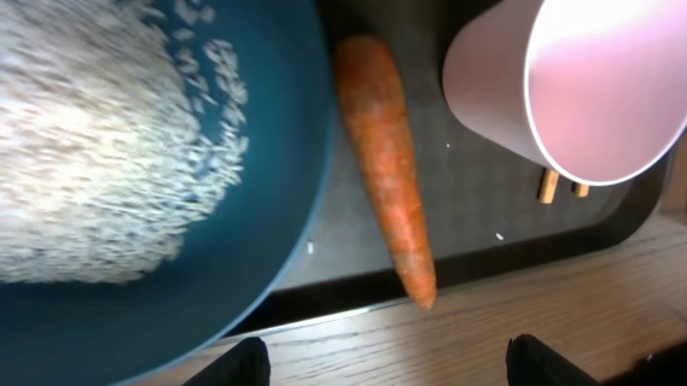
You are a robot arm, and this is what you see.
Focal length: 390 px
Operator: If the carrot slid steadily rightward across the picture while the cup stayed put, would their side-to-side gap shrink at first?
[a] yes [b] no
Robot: [a]
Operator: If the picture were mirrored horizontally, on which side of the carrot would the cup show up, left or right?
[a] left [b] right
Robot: [a]
